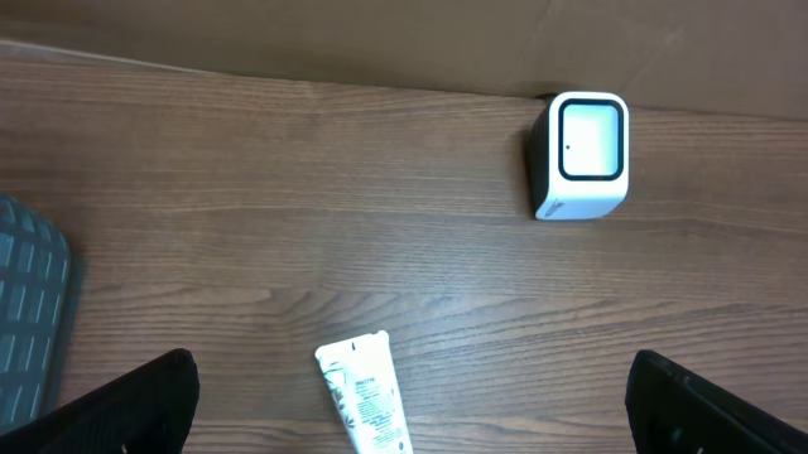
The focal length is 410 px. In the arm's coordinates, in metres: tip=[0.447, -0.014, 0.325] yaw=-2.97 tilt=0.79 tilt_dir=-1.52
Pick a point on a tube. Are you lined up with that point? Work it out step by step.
Tube: pixel (355, 360)
Where the gripper would land, going straight down: (363, 368)
Offset right in the image ≈ -0.008 m
Offset up in the image ≈ 0.007 m
Image right, in the arm's axes = (cos(yaw), sin(yaw)) = (cos(-2.97), sin(-2.97)) = (-0.985, -0.171)
Image up, in the arm's axes = (-sin(yaw), cos(yaw)) = (0.171, -0.985)
Move = offset right × image right + offset up × image up = -0.008 × (-0.985, -0.171) + 0.007 × (0.171, -0.985) = (0.009, -0.006) m
Goal = tip + move = (0.447, -0.014) + (0.009, -0.006) = (0.456, -0.020) m
Distance to move = √(0.009² + (-0.006)²) = 0.011 m
Lined up (within 0.02 m)? 0.011 < 0.02, so yes
